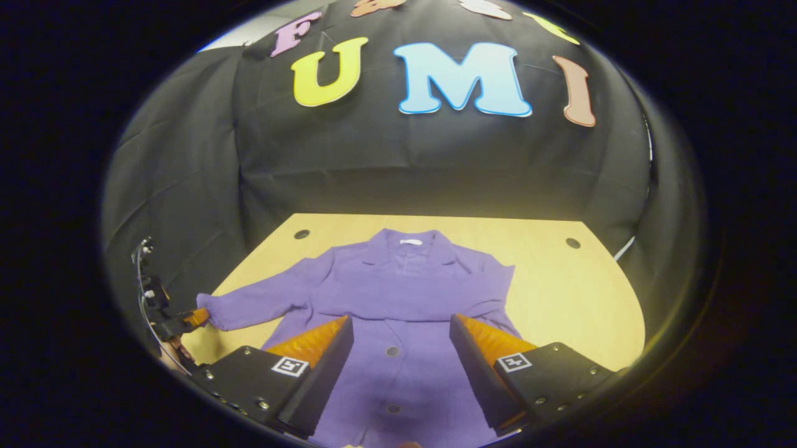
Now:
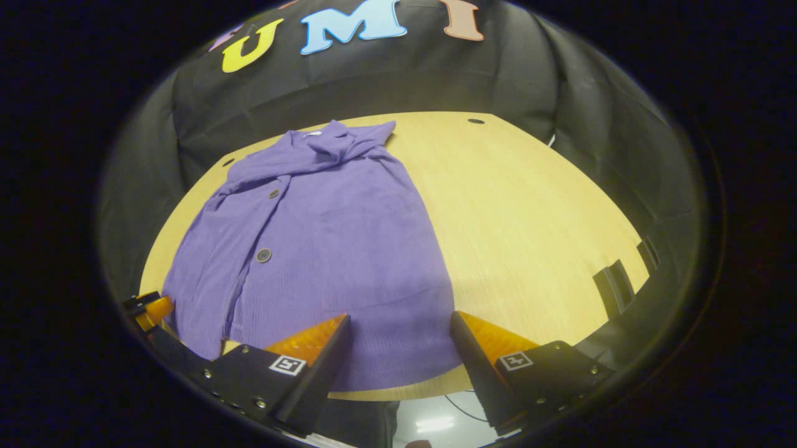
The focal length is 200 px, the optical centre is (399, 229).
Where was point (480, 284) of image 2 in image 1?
out of view
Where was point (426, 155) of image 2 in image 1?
[536, 316]
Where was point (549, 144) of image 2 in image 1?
[619, 255]
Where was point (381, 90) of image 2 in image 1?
[489, 189]
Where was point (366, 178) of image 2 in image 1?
hidden
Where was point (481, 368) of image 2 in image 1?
on the gripper
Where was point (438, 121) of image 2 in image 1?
[542, 244]
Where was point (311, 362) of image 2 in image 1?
on the gripper
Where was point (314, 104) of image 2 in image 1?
[411, 189]
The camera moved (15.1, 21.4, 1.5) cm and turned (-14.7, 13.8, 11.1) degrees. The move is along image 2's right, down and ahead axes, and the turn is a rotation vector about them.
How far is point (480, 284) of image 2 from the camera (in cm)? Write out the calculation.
Same point in image 1: out of view, so can't triangulate
Estimated depth ~ 17.5 cm
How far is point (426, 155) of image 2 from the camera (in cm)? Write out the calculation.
Same point in image 1: (536, 316)
Lens distortion: too large to triangulate
Estimated depth ~ 34.7 cm
